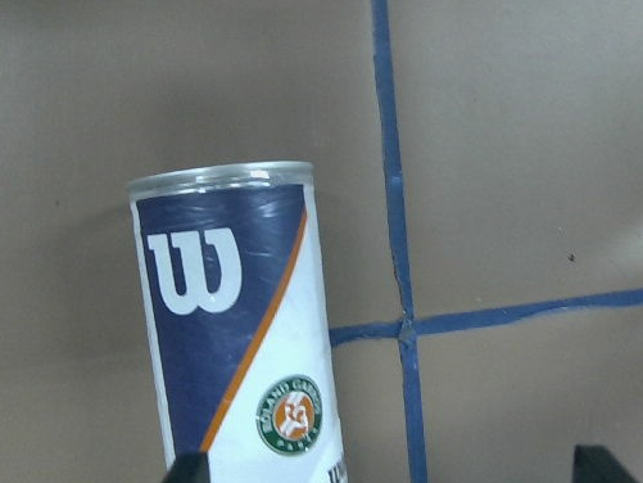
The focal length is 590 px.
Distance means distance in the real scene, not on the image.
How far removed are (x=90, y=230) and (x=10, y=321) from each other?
5.2 centimetres

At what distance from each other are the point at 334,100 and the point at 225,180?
4.22 inches

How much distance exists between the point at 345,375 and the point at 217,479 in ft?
0.33

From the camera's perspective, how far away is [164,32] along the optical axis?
0.921ft

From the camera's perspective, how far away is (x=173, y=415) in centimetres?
22.3

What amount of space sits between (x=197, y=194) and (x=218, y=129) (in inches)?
3.24

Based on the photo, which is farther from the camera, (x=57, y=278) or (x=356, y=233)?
(x=356, y=233)

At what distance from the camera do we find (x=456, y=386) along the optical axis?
0.32 m

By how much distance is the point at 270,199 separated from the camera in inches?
8.66

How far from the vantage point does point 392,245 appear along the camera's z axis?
0.31 meters

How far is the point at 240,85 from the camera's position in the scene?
0.950ft

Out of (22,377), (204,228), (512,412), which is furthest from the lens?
(512,412)

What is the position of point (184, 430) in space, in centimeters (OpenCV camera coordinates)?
(-5.1, 7.0, 22.1)

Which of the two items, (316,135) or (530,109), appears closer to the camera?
(316,135)

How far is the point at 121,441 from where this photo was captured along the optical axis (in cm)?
27.7

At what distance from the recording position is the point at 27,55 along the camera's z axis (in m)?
0.27

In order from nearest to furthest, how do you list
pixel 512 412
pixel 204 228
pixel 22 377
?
pixel 204 228 < pixel 22 377 < pixel 512 412

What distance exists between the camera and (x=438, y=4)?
314 millimetres

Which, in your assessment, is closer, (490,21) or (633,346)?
(490,21)

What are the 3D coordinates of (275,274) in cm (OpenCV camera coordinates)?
(-1.7, 1.2, 22.0)

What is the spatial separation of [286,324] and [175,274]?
4.5 cm

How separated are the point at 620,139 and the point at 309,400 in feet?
0.81

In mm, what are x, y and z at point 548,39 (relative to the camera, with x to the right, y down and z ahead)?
(128, -114, 330)
